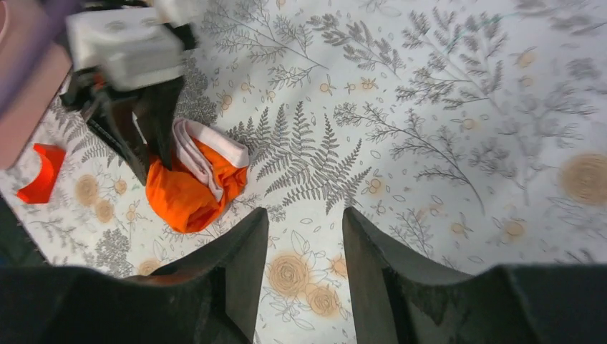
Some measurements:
How far from the tips of my gripper is the orange cloth seen at column 184, row 203, in inches? Just the number.
7.3
